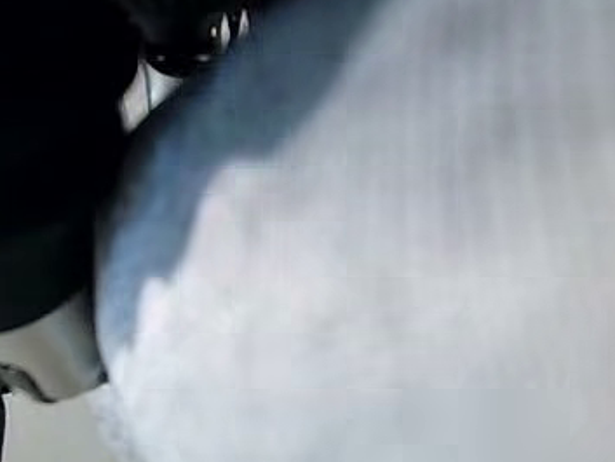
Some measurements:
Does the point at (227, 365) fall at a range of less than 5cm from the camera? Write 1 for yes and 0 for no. 0
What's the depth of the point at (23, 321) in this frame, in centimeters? From where the picture was taken, the point at (23, 321) is about 7.3cm away.
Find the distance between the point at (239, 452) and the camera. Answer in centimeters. Measured from the camera, the point at (239, 452) is 6.6cm away.
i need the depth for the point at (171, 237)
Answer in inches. The camera sees the point at (171, 237) at a depth of 2.8in.
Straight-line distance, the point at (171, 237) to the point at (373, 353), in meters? The distance of the point at (171, 237) from the point at (373, 353) is about 0.029m.
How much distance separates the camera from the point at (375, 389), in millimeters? The camera sees the point at (375, 389) at a depth of 61mm.
